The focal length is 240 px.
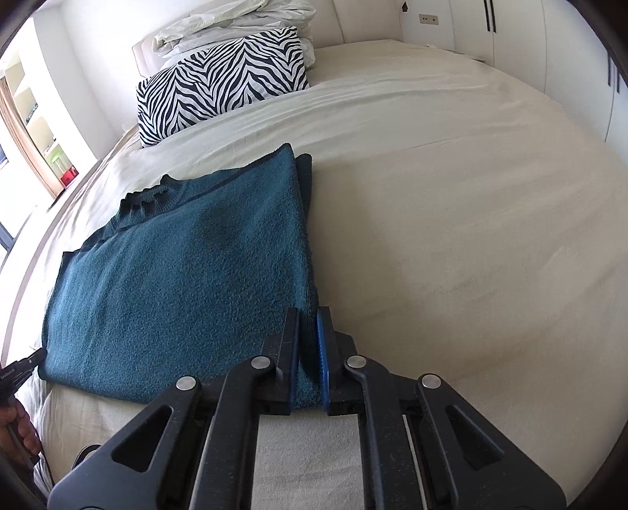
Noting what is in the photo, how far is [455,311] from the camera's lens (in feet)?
0.486

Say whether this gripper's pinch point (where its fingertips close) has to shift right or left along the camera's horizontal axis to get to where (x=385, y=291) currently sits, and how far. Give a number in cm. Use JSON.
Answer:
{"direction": "right", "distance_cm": 5.9}

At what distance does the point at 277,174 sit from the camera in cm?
27.3

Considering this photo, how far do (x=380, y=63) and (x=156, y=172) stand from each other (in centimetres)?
79.3

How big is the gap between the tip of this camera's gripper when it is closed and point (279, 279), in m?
0.061

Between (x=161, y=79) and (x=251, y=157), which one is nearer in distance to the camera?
(x=251, y=157)

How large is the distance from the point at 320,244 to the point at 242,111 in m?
0.544

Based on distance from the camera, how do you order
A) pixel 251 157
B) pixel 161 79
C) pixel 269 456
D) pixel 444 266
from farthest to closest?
pixel 161 79 → pixel 251 157 → pixel 444 266 → pixel 269 456

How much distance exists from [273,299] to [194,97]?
0.800 meters

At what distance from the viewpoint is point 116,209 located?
42.2cm

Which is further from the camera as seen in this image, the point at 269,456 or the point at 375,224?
the point at 375,224

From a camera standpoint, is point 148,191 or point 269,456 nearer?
point 269,456

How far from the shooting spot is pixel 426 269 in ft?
0.574

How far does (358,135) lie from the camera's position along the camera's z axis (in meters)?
0.324

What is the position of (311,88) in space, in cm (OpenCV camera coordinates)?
(1.5, -46.3, 56.6)

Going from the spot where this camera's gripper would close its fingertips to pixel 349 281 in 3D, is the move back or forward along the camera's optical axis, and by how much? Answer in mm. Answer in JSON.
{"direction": "forward", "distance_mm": 58}

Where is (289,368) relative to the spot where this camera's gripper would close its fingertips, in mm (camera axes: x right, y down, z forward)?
(-7, 4, -52)

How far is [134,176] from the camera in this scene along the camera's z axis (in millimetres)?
512

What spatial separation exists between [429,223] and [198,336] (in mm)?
223

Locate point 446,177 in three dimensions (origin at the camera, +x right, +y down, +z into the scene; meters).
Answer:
(0.158, -0.084, 0.230)

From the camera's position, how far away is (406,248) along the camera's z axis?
0.191 meters

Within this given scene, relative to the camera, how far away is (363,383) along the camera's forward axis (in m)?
0.068

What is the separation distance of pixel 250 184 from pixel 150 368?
0.760 feet

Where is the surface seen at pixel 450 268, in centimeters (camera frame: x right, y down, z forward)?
(11.5, 1.3, 16.9)

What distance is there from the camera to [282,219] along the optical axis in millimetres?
223

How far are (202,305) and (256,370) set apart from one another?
13.9 centimetres

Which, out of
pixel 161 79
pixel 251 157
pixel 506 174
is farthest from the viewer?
pixel 161 79
